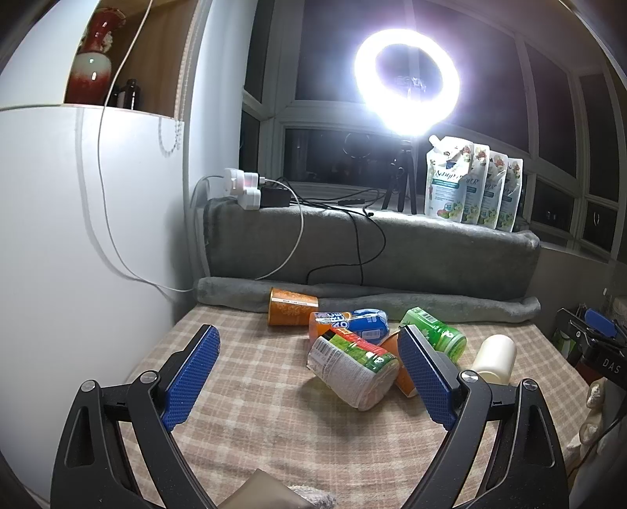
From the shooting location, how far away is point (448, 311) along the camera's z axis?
0.445m

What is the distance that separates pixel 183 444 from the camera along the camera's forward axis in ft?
0.604

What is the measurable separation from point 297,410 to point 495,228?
0.664 metres

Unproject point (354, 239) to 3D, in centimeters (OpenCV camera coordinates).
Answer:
(8.8, -4.2, 46.4)

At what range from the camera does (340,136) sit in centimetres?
110.4

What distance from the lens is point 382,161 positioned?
3.739ft

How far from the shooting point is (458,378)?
0.067 metres

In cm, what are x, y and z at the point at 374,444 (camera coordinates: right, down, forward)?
(7.6, 21.4, 21.3)

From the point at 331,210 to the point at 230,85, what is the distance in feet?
1.665

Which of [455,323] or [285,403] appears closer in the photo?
[285,403]

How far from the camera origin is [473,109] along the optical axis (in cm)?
90.2

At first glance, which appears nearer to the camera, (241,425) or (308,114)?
(241,425)

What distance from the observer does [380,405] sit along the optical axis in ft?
0.890

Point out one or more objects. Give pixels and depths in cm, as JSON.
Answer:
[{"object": "white-and-green labelled cup", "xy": [353, 366], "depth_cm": 25.2}]

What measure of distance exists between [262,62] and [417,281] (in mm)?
1205

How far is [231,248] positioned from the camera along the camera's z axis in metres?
0.496

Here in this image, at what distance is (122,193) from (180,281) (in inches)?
10.11

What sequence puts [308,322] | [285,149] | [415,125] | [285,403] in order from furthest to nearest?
[285,149], [415,125], [308,322], [285,403]
